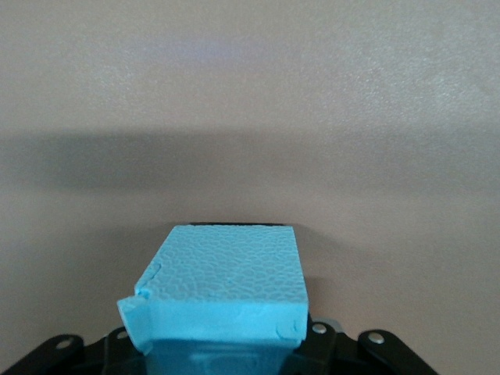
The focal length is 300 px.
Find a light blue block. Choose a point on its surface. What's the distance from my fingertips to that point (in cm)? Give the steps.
Where the fingertips would meet: pixel (232, 298), depth ≈ 16.4 cm
Light blue block: pixel (217, 283), depth ≈ 11.1 cm
Forward = object depth − fingertip depth = 11.1 − 16.4 = -5.3 cm
Right of the fingertips ≈ -0.2 cm
Down from the fingertips ≈ -2.5 cm
Straight-line distance = √(forward² + right² + down²) = √((-5.3)² + (-0.2)² + (-2.5)²) = 5.9 cm
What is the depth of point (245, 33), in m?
0.138
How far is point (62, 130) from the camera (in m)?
0.157
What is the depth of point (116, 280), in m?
0.175
